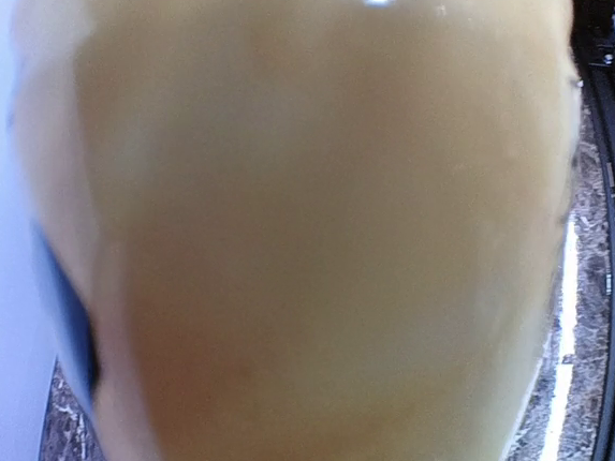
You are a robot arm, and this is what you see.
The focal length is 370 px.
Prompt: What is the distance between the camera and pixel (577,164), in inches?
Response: 12 inches

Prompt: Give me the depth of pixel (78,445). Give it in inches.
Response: 16 inches

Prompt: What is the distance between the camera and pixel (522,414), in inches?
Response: 10 inches

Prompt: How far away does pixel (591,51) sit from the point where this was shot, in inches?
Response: 13 inches

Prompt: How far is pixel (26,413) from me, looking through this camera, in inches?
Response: 17 inches

